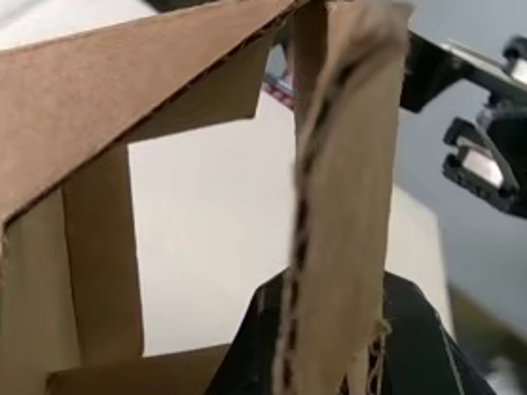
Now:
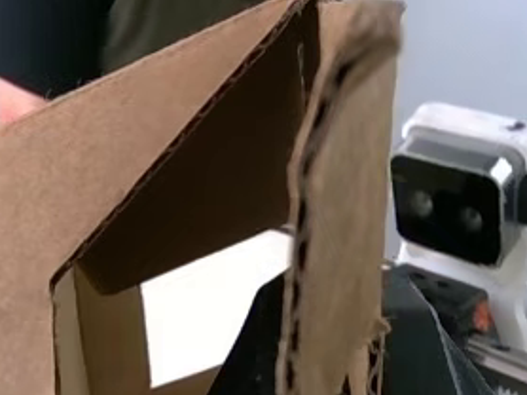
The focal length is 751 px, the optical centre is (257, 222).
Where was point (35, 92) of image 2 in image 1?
out of view
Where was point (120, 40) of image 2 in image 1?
out of view
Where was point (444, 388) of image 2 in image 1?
on the gripper
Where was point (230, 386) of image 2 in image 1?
on the gripper
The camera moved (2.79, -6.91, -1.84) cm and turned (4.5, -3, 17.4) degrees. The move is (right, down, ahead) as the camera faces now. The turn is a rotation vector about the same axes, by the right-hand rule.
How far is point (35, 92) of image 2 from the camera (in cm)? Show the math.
Same point in image 1: out of view, so can't triangulate
Estimated depth ≈ 86.0 cm
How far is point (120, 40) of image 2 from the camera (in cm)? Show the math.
Same point in image 1: out of view, so can't triangulate
Estimated depth ≈ 88.0 cm
